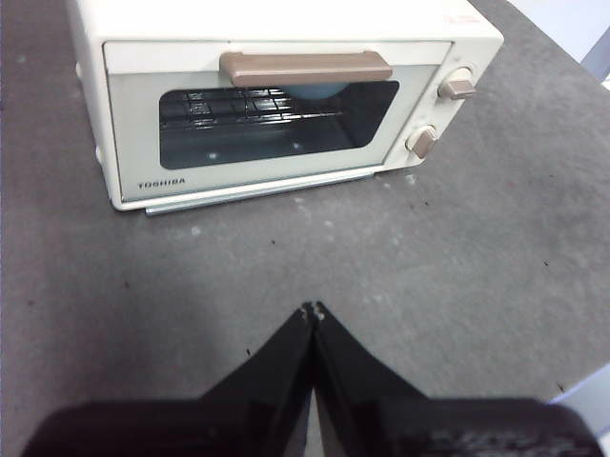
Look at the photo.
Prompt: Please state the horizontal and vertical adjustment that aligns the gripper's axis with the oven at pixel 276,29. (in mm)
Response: 26 to the left, then 96 up

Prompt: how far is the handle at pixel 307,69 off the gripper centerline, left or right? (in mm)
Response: 5 to the left

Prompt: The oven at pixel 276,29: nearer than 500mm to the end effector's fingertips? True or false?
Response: true

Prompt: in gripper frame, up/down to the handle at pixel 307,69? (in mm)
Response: 70 up

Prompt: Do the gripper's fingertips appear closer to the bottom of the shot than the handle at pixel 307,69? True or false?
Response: true

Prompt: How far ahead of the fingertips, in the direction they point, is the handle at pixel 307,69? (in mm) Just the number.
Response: 231

